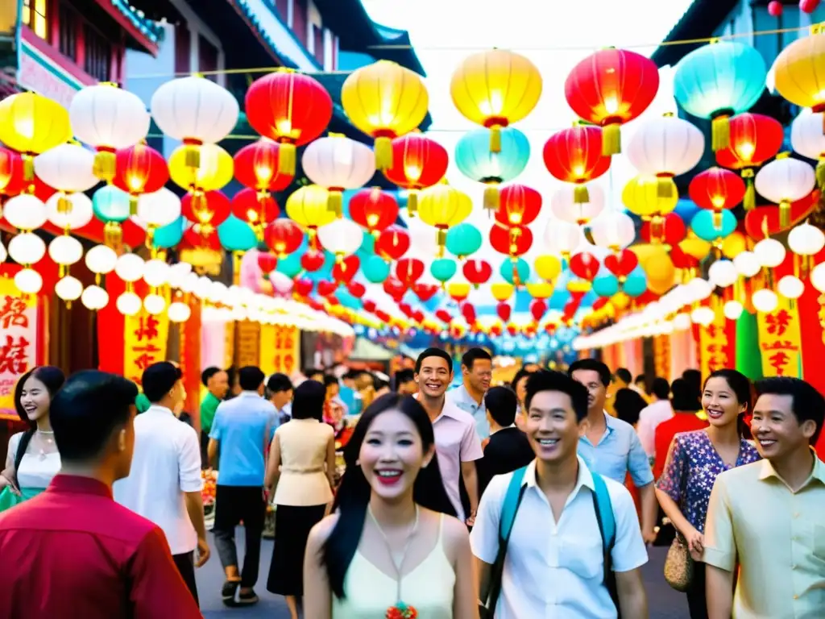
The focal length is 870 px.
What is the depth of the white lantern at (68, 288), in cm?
927.3
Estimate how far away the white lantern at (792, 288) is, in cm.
999.2
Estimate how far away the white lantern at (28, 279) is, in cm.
881.2
